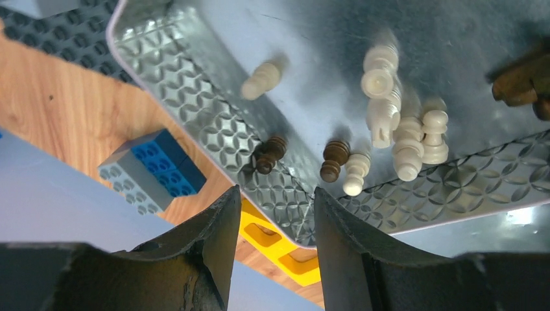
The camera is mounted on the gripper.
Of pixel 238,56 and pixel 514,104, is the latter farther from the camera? no
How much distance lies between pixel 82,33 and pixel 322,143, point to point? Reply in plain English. Measured in 3D, the distance from pixel 82,33 to pixel 322,143 is 7.2 inches.
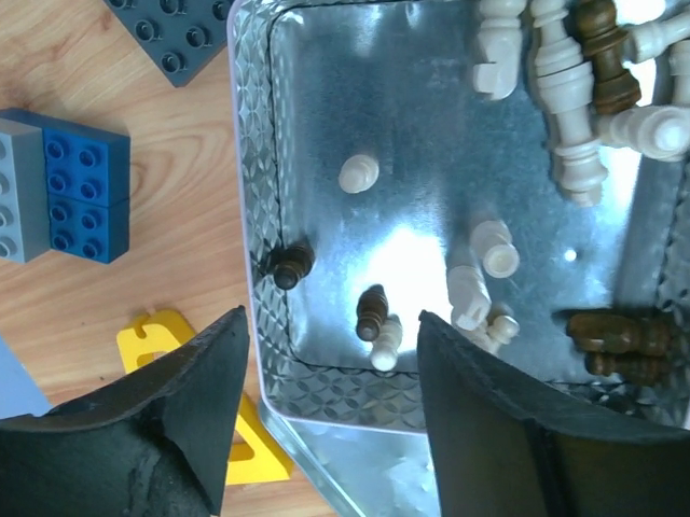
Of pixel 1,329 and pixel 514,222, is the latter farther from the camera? no
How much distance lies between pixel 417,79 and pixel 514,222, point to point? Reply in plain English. Measured in 3D, the distance from pixel 417,79 to pixel 514,222 is 3.0 inches.
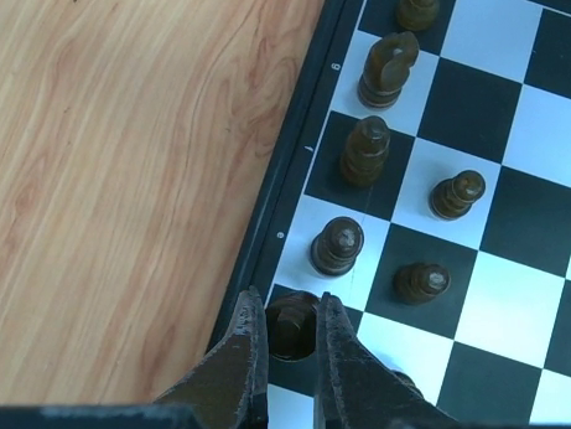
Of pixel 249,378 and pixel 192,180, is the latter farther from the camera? yes
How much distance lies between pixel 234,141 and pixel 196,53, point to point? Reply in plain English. Measured in 3D, the distance from pixel 234,141 to pixel 196,53 is 1.7 inches.
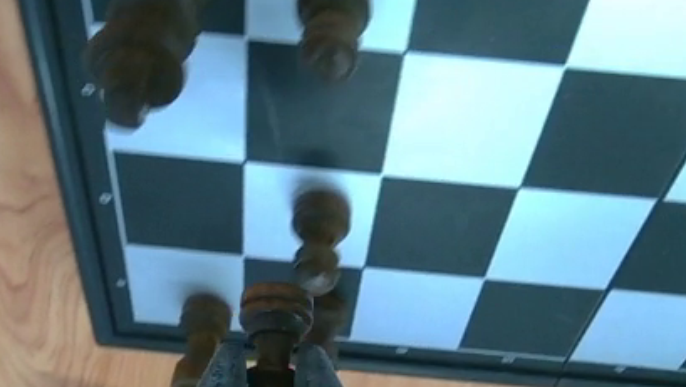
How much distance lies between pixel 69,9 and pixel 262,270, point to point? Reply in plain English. Measured in 3D, the distance from pixel 69,9 to pixel 262,270 is 3.6 inches.
